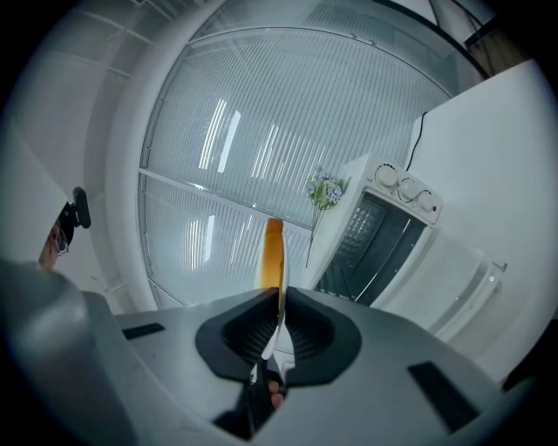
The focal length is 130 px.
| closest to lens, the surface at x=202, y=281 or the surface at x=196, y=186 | the surface at x=196, y=186 |
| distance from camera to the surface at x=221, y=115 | 52 cm |
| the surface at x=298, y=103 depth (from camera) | 45 cm |
